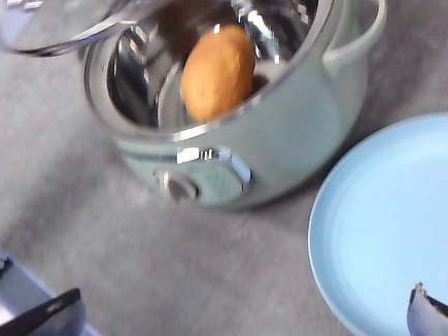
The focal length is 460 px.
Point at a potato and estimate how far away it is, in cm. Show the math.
Pixel: (217, 73)
Edge pixels: (181, 91), (252, 55)
Apparent size = sqrt((252 - 181)^2 + (91 - 55)^2) = 80 px
Actual size: about 7.2 cm
Depth = focal length * actual size / apparent size = 460 * 7.2 / 80 = 41.4 cm
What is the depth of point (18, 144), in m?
0.656
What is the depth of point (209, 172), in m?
0.372
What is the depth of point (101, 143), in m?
0.586
